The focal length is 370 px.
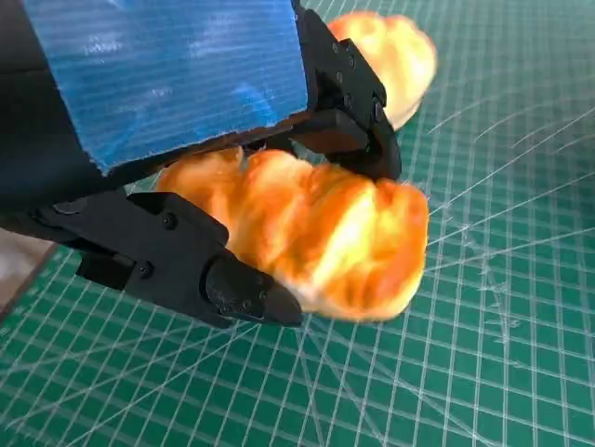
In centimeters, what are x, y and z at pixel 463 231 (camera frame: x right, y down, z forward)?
(7.7, 0.3, 16.6)

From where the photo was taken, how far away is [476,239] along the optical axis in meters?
0.164

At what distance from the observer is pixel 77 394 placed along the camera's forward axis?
0.470 feet

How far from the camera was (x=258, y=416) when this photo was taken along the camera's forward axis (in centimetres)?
13.4

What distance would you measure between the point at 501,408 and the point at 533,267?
0.061 meters

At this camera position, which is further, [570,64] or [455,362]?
[570,64]

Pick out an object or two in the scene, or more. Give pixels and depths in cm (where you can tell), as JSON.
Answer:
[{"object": "bread", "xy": [321, 233]}, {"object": "round bun", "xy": [394, 51], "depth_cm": 17.5}]

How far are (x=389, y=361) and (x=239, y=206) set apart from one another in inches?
3.23

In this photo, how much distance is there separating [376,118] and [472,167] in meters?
0.089

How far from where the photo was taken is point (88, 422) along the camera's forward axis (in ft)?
0.451

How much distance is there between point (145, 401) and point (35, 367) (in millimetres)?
52

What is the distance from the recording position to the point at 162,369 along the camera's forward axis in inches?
5.75

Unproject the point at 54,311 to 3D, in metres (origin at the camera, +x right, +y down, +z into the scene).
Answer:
(-0.110, 0.039, 0.164)

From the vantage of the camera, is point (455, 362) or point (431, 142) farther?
point (431, 142)

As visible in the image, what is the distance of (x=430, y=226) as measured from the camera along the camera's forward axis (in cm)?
17.0

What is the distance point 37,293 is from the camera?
0.169m

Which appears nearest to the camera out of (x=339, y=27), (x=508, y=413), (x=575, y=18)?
(x=508, y=413)

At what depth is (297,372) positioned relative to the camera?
14.1 centimetres
